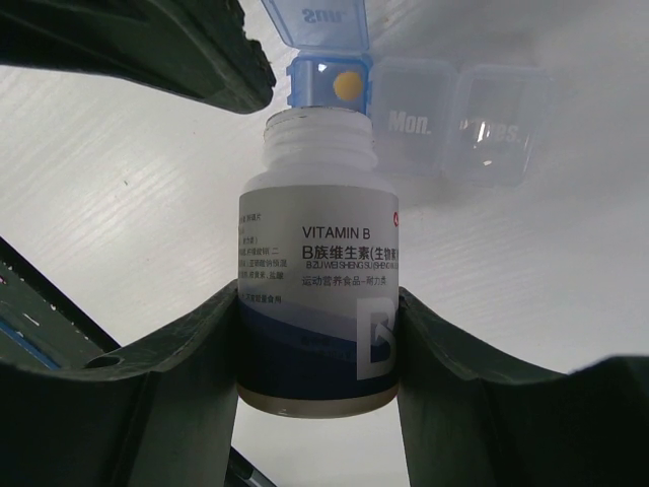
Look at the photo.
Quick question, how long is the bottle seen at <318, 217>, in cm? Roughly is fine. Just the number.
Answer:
8
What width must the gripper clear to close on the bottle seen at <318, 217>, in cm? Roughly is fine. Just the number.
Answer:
5
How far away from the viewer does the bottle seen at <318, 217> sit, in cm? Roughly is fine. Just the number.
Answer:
10
